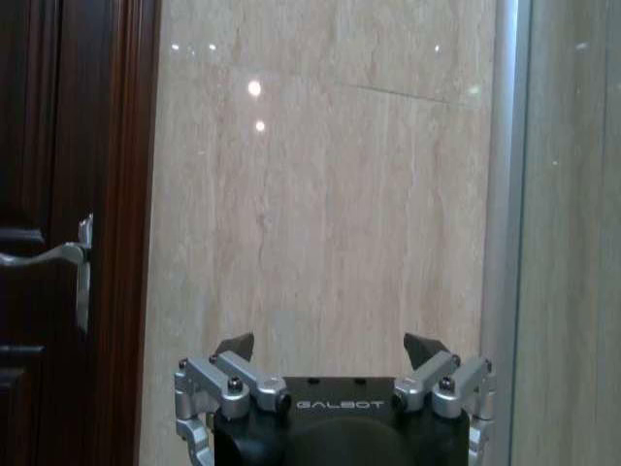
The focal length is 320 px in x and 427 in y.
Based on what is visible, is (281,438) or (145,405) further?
(145,405)

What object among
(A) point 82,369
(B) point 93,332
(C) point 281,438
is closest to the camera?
(C) point 281,438

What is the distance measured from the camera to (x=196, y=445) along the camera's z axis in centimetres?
13.8

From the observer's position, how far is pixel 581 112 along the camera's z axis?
1.750ft

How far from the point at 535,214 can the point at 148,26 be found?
59.9 centimetres

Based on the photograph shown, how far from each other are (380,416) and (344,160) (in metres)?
0.373

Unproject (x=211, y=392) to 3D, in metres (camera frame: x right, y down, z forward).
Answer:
(-0.042, 0.048, 0.129)

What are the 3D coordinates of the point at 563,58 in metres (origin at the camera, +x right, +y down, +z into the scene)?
(0.400, -0.214, 0.496)

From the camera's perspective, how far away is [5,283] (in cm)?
49.1

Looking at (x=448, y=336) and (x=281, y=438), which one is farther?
(x=448, y=336)

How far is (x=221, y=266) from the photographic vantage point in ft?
1.451

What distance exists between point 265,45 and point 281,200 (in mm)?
169

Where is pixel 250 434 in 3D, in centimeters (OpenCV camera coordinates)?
(-2.3, 5.4, 11.4)

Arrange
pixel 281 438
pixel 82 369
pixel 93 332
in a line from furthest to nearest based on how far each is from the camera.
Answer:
pixel 82 369
pixel 93 332
pixel 281 438

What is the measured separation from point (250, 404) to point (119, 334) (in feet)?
1.191

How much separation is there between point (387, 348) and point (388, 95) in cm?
28.8

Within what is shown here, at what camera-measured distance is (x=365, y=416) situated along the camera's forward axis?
120 mm

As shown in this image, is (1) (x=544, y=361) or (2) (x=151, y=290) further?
(1) (x=544, y=361)

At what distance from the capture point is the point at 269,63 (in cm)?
45.1

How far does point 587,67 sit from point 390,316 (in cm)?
46.4

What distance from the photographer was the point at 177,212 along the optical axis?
0.434 metres

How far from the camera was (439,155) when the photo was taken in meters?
0.487

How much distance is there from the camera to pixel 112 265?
0.406m
